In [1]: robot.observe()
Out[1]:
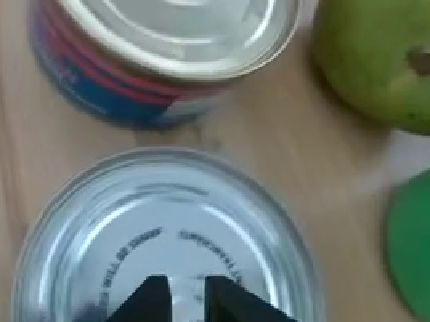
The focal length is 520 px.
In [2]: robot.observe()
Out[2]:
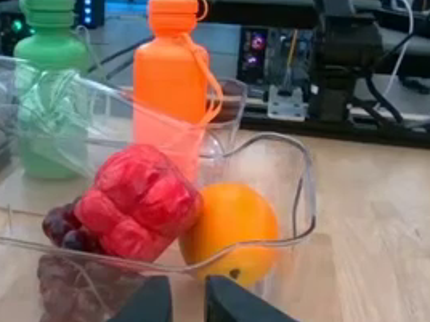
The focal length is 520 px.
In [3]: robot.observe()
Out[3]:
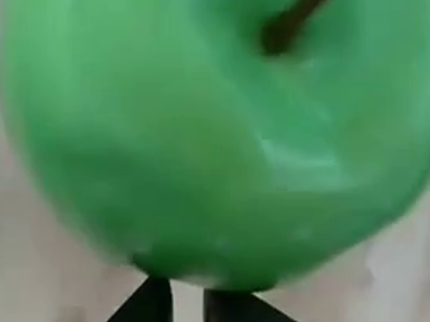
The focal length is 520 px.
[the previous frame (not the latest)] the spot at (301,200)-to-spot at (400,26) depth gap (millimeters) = 829
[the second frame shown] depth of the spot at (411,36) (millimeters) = 1146
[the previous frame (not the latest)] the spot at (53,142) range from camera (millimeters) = 458
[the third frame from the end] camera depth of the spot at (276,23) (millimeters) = 171
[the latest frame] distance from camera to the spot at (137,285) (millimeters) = 144
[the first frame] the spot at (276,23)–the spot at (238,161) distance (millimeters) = 52
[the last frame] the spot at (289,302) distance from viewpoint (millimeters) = 156
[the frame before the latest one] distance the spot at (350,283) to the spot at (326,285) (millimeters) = 22
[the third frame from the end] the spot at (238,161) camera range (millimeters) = 197
